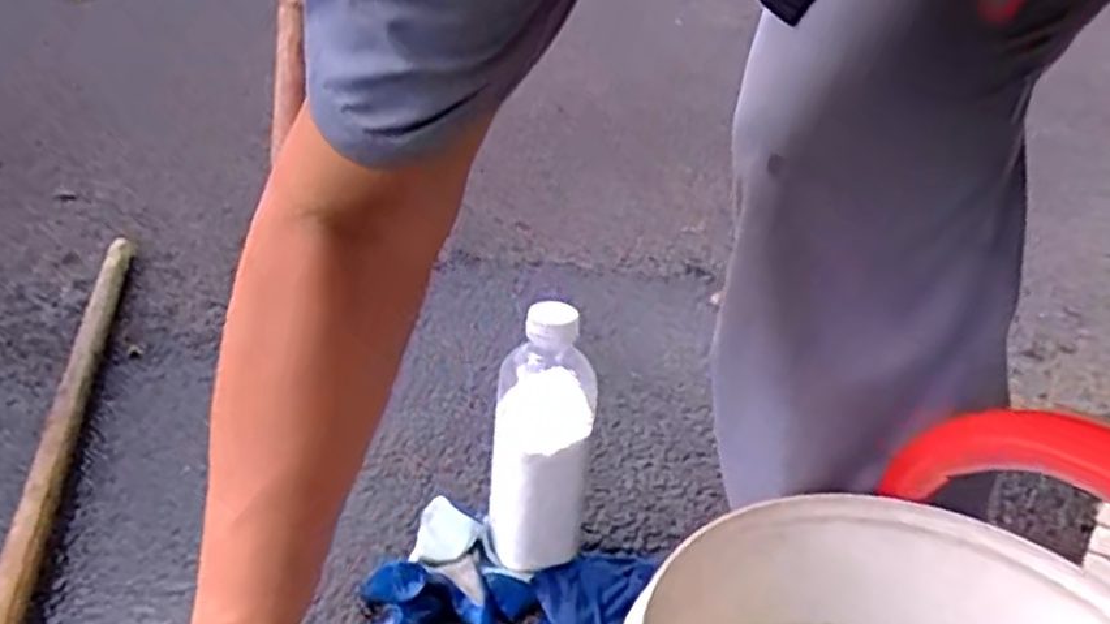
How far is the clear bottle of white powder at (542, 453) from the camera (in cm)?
76.3
